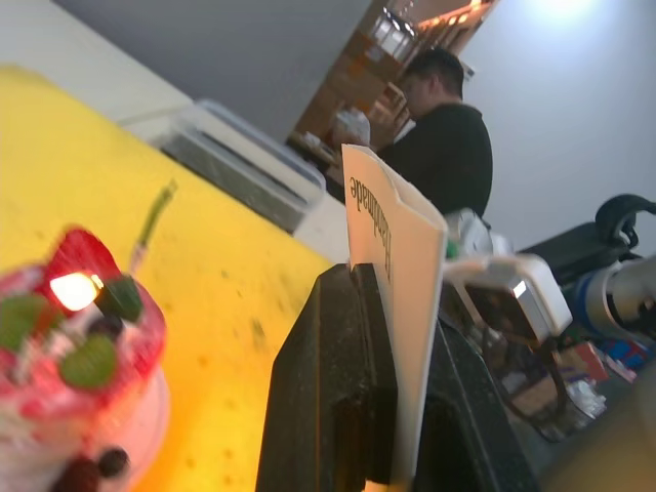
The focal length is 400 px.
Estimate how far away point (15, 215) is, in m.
0.29
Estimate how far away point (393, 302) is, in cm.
6.3
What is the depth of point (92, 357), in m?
0.16
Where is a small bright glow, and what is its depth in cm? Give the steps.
Pixel: (75, 289)
Edge pixels: (72, 272), (83, 307)
Span in the image = sqrt((83 - 72)^2 + (307 - 272)^2) = 37 px
Physical span: about 1.6 cm
Distance from the camera = focal length * physical span / span in the image = 400 * 1.6 / 37 = 17.3 cm
